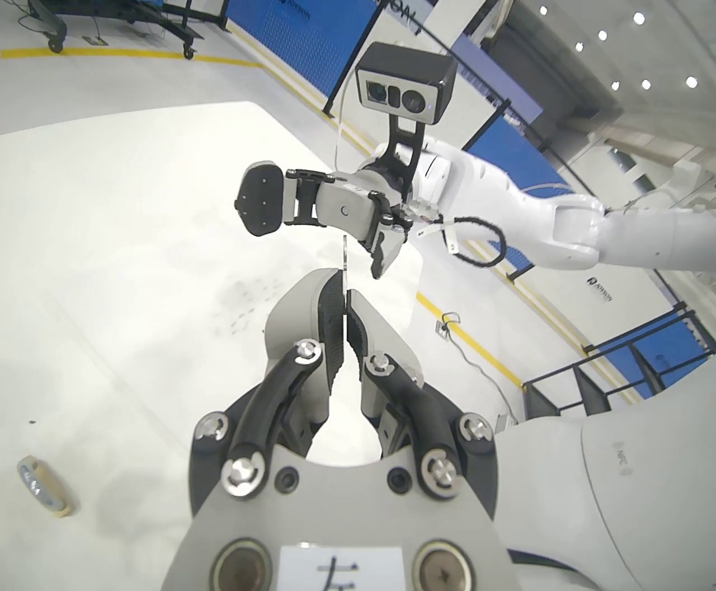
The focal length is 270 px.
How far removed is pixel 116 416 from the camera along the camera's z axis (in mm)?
213

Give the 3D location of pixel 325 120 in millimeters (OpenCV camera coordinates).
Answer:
(-257, -1978, 2952)

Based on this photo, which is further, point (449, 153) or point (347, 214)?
point (449, 153)

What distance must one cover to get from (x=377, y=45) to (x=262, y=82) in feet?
10.131

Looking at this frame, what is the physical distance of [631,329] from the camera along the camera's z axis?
321.5 centimetres

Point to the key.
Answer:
(344,256)

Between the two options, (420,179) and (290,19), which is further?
(290,19)

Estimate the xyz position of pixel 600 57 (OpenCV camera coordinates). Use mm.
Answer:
(3323, -3144, 3068)

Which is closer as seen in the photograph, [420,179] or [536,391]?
[420,179]

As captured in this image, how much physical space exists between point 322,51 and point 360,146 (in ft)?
3.239

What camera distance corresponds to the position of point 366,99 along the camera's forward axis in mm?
204

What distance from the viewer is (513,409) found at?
1907 millimetres

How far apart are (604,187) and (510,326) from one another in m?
2.315

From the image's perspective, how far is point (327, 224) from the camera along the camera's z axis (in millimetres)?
250

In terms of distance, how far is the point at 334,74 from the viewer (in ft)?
9.028

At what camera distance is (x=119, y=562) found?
0.555 ft

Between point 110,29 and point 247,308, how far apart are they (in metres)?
2.643

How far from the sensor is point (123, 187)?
324 millimetres
